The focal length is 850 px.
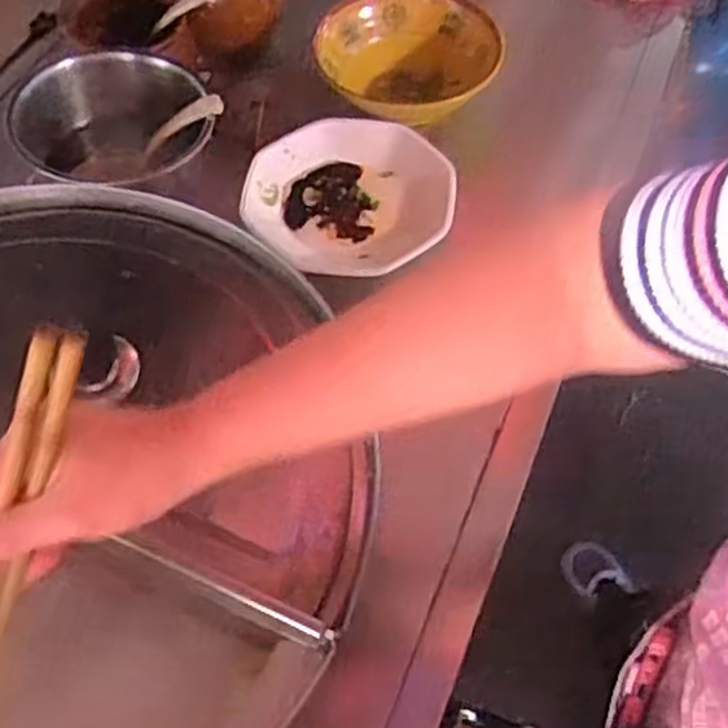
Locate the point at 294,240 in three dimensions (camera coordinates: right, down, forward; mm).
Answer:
(-58, -104, 716)

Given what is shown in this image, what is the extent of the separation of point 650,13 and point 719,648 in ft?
2.49

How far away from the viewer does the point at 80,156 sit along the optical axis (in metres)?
0.75

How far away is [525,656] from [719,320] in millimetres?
1113

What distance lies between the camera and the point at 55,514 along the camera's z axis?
0.37 m

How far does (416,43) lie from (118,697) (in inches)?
25.16

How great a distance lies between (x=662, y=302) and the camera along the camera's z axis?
346 millimetres

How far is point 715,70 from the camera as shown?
1377 millimetres

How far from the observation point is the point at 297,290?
63.2 cm

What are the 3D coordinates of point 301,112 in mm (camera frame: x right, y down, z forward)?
(-63, -253, 854)

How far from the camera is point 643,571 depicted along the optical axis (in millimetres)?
1290

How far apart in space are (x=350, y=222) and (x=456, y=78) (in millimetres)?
203

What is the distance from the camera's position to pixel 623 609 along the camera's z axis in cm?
126.7

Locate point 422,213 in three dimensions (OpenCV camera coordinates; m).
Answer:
(0.050, -0.128, 0.721)

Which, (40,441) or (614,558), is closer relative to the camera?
(40,441)

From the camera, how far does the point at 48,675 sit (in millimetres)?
555

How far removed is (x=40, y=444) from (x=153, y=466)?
0.05 m

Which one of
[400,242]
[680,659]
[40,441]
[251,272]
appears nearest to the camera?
[40,441]

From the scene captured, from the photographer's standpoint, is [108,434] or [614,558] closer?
[108,434]

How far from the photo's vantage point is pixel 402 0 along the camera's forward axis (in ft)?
2.66

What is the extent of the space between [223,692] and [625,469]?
0.92 m

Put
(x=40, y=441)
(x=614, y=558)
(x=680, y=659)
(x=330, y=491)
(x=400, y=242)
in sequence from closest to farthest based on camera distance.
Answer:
(x=40, y=441)
(x=680, y=659)
(x=330, y=491)
(x=400, y=242)
(x=614, y=558)

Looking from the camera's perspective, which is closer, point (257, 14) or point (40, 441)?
point (40, 441)
